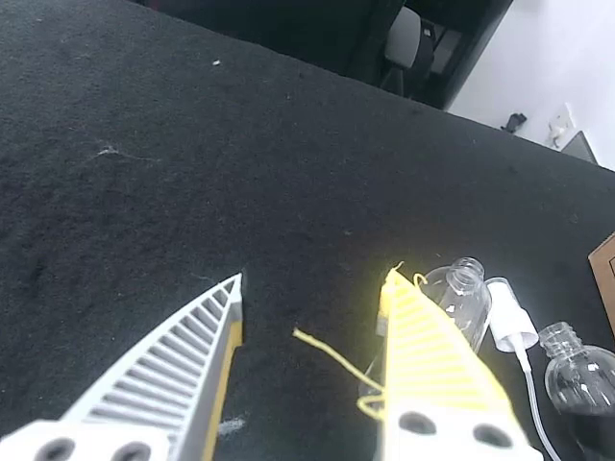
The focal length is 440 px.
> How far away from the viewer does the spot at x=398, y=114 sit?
about 0.447 meters
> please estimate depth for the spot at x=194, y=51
about 0.443 meters
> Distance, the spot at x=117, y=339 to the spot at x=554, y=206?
about 0.374 meters
